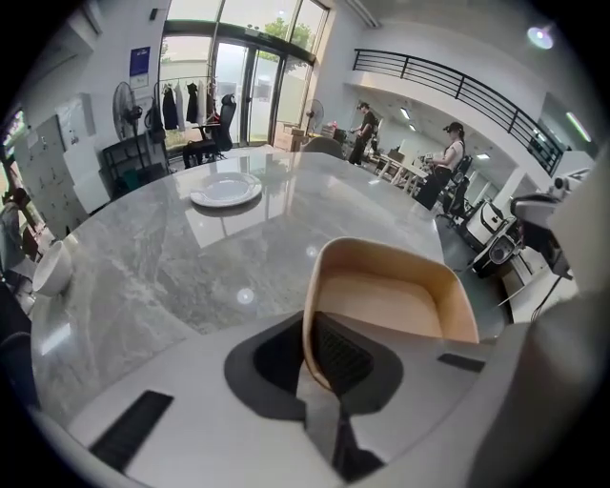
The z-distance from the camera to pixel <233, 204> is 23.9 cm.
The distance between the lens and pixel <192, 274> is 14.9 cm.
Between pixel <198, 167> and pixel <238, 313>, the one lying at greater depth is pixel <198, 167>.
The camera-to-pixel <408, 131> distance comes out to 310.8 cm.
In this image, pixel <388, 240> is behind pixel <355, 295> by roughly 16.0 cm.
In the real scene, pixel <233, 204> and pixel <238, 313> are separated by 18.7 cm, point to point.
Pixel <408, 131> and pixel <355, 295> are 541.7 cm apart.
